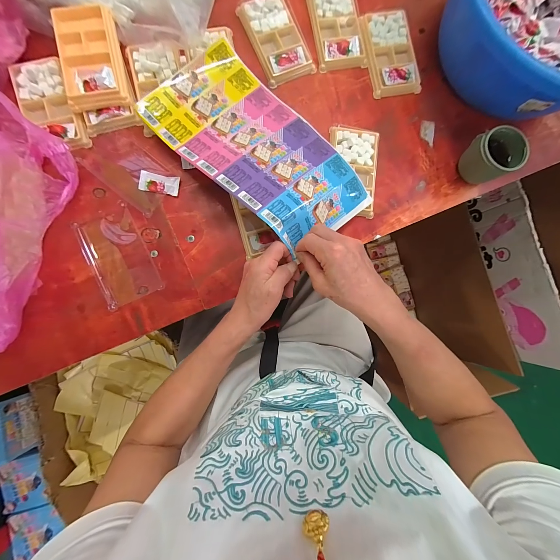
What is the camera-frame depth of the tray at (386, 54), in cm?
40.1
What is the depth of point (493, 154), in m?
0.345
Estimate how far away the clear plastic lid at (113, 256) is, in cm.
35.8
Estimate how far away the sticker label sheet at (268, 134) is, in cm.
35.1
